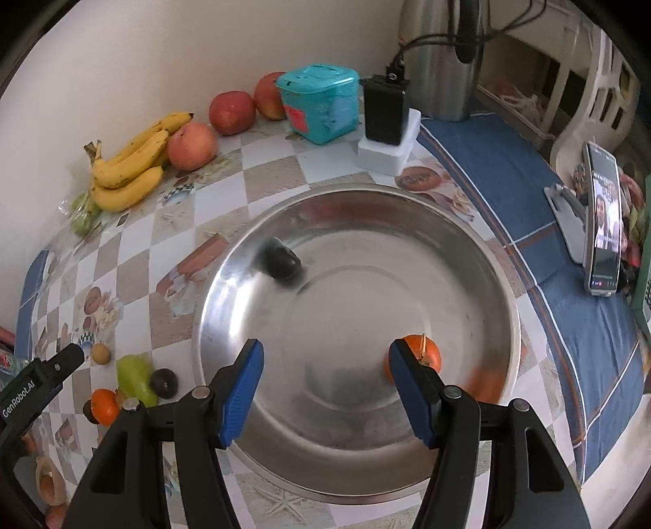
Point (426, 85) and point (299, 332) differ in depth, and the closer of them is point (299, 332).
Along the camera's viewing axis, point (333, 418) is 160 millimetres out.
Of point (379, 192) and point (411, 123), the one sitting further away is point (411, 123).
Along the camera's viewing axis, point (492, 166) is 238 millimetres out.
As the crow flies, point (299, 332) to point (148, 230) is 243 millimetres.
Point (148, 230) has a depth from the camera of 260 millimetres.
